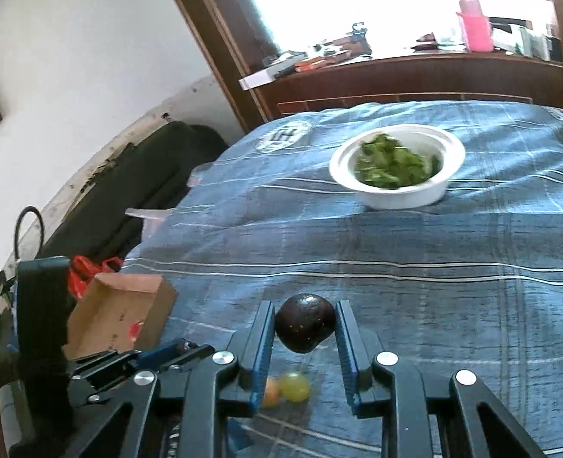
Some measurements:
Which is the more distant of the surface at (392, 215) and the surface at (189, 87)? Format: JSON Answer: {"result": "surface at (189, 87)"}
Which is the more distant of the surface at (98, 263) and the surface at (510, 330)? Format: JSON Answer: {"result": "surface at (98, 263)"}
Which is the more distant of the surface at (437, 403) and the surface at (172, 83)? Format: JSON Answer: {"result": "surface at (172, 83)"}
how far away is the surface at (472, 307) from the camera in this shot
Measure in centimeters. No need to be exact. Format: JSON Answer: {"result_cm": 16}
How much distance lies between the surface at (98, 263) and the surface at (510, 330), point to point? Measure in centimeters. No need to be exact. Format: JSON Answer: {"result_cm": 131}
Judging from the image, how far is the surface at (189, 87) from the surface at (172, 83)? Measure in centimeters. No need to be exact. Format: JSON Answer: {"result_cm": 11}
Find the distance between the surface at (392, 215) and the surface at (472, 307). Measure in centimeters. No need to be exact. Format: JSON Answer: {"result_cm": 12}
